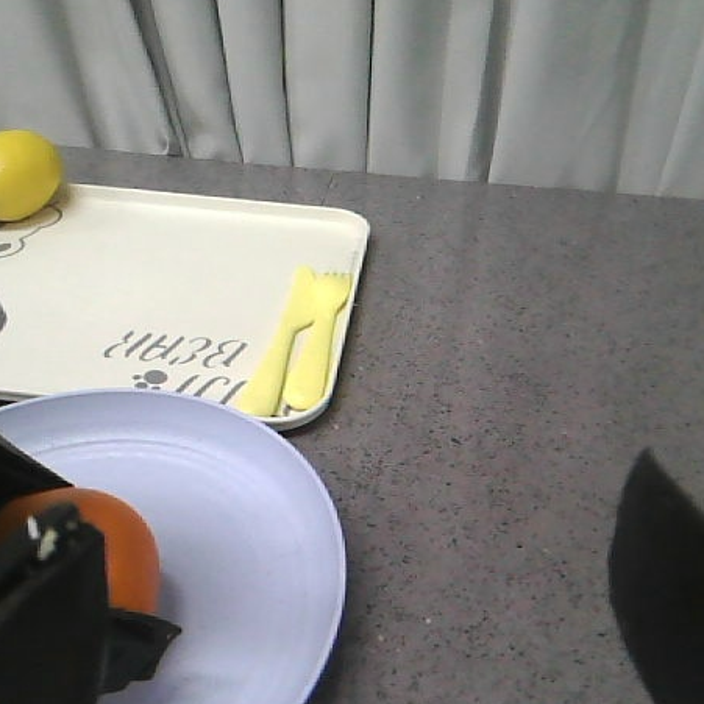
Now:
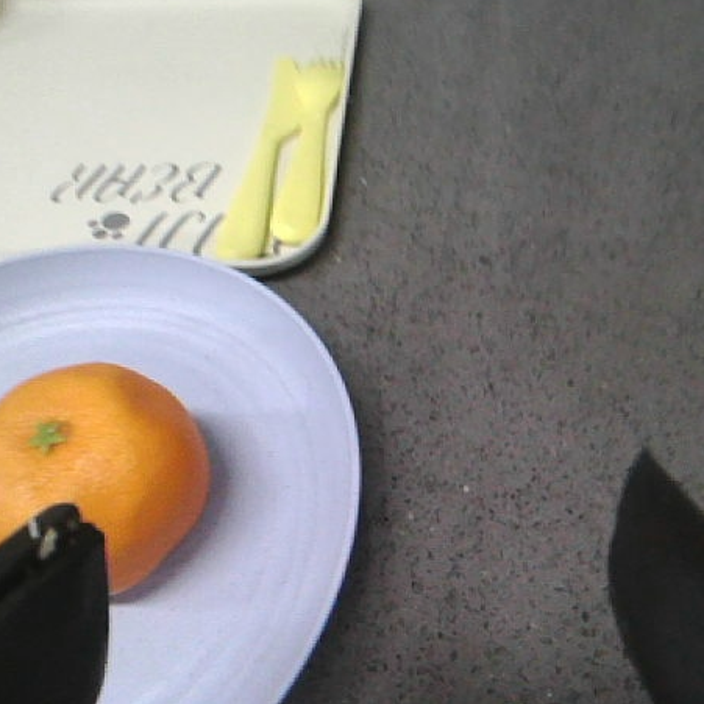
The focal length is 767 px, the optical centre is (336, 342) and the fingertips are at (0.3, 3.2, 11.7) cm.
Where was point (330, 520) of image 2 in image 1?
[316, 626]
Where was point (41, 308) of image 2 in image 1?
[88, 436]
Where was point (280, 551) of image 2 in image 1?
[271, 650]
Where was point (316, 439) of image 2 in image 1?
[309, 563]
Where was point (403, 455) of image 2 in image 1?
[378, 588]
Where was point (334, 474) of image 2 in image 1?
[322, 592]
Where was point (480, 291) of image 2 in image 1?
[450, 464]
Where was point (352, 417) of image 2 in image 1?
[342, 542]
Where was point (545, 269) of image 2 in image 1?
[504, 453]
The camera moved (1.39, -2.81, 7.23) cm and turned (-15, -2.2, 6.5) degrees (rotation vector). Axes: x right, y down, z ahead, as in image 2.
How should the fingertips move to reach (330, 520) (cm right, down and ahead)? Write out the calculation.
In image 1: (316, 626)
Lens distortion: small
With the camera's turn undone = (316, 626) rotated by (15, 2.2, -6.5) degrees = (365, 413)
Shift in y = 413 - 520 = -107 px
Pixels from centre = 413 - 342 = 71 px
Depth = (focal length · move down - pixels from centre · move ahead) / shift = (767 · (-2.81) - 71 · 7.23) / (-107) = (-2155.27 - 513.33) / (-107) = -2668.6 / (-107) = 24.9 cm
Right of the camera = (x - centre x) · depth / focal length = (330 - 336) · 24.9 / 767 = -0.2 cm
Down from the camera = (y - centre y) · depth / focal length = (520 - 342) · 24.9 / 767 = 5.8 cm
From the fingertips = (right, down, depth) - fingertips = (-0.2, 5.8, 24.9) - (0.3, 3.2, 11.7) = (-0.5, 2.6, 13.2) cm
Would the fingertips close on that exact spot? no
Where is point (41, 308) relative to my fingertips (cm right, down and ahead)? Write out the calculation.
In image 1: (88, 436)
Lens distortion: small
With the camera's turn undone = (88, 436) rotated by (15, 2.2, -6.5) degrees = (121, 260)
Shift in x = 121 - 41 = 80 px
Pixels from centre = 121 - 336 = -215 px
Depth = (focal length · move right - pixels from centre · move ahead) / shift = (767 · 1.39 - (-215) · 7.23) / 80 = (1066.13 - (-1554.45)) / 80 = 2620.58 / 80 = 32.8 cm
Right of the camera = (x - centre x) · depth / focal length = (41 - 336) · 32.8 / 767 = -12.6 cm
Down from the camera = (y - centre y) · depth / focal length = (308 - 342) · 32.8 / 767 = -1.5 cm
From the fingertips = (right, down, depth) - fingertips = (-12.6, -1.5, 32.8) - (0.3, 3.2, 11.7) = (-12.9, -4.7, 21.1) cm
Would the fingertips close on that exact spot? no
